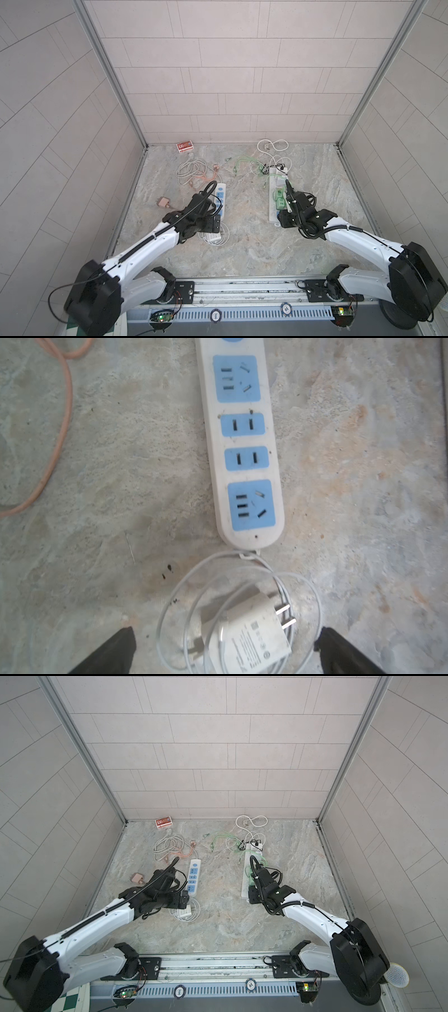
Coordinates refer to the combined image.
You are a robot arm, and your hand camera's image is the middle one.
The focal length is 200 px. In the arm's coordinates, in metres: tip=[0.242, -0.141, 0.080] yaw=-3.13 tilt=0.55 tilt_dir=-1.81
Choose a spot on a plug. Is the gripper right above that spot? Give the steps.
Plug: at (247, 641)
Going straight down, the gripper lands at: (211, 593)
Error right in the picture: about 0.026 m
Error up in the picture: about -0.029 m
Picture right, in the arm's axes = (cos(yaw), sin(yaw)) = (cos(-3.13), sin(-3.13)) = (-1.000, -0.012)
Picture up, in the arm's axes = (-sin(yaw), cos(yaw)) = (0.012, -1.000)
Move = error right * picture right + error up * picture up = 0.026 * (-1.000, -0.012) + (-0.029) * (0.012, -1.000) = (-0.026, 0.029) m
New position = tip + move = (0.242, -0.141) + (-0.026, 0.029) = (0.216, -0.112) m
Length of the move = sqrt((-0.026)^2 + 0.029^2) = 0.039 m
Lined up (within 0.02 m)? 0.039 >= 0.02, so no
